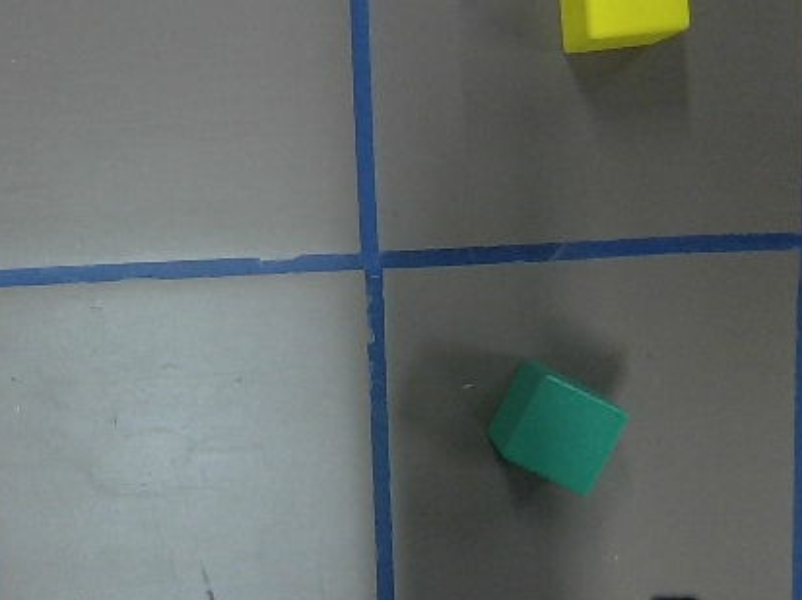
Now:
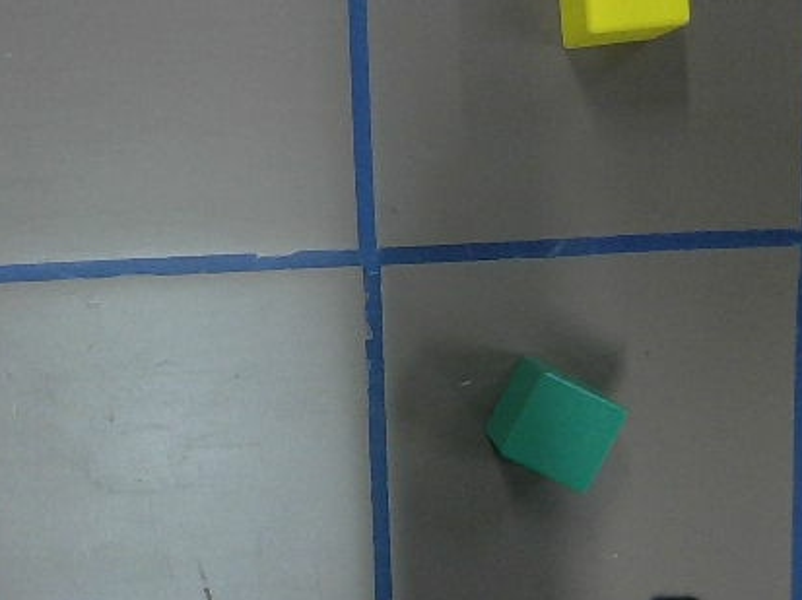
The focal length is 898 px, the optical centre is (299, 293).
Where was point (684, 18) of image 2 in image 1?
[684, 23]
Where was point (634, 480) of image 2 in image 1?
[635, 483]
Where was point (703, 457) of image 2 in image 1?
[704, 459]
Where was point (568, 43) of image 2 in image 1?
[568, 48]
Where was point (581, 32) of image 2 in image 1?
[582, 37]
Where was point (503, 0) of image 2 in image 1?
[504, 6]
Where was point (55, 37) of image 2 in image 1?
[59, 43]
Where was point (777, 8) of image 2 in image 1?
[777, 13]
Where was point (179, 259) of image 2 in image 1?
[182, 263]
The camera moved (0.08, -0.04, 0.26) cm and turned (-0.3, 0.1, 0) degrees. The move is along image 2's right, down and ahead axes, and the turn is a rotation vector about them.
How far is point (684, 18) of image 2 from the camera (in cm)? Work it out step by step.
Same point in image 1: (684, 23)
Lens distortion: small
Corrected for the turn = (684, 23) rotated by (0.3, -0.1, 0) degrees = (683, 18)
Parallax in x = 683 - 684 = -1 px, too small to triangulate
Depth by eye: about 43.4 cm
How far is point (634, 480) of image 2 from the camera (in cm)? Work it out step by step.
Same point in image 1: (635, 483)
Lens distortion: small
Corrected for the turn = (635, 483) rotated by (0.3, -0.1, 0) degrees = (633, 478)
Parallax in y = 478 - 480 = -2 px, too small to triangulate
Depth by eye: about 51.3 cm
